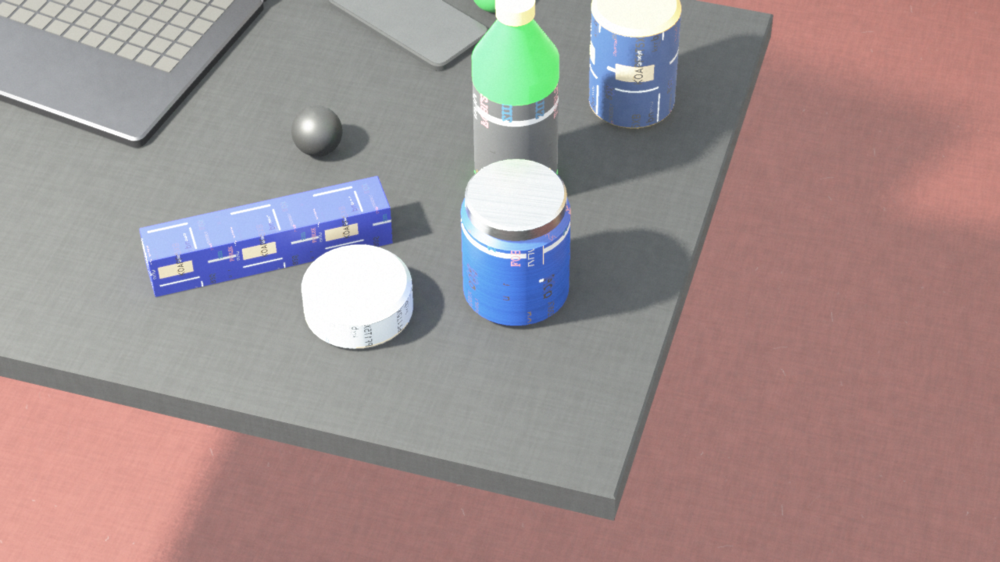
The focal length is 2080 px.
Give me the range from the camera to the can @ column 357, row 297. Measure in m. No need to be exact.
1.6
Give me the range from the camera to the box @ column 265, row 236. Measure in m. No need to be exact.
1.6
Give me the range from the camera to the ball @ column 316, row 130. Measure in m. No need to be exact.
1.7
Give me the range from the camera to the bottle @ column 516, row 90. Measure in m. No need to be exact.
1.6
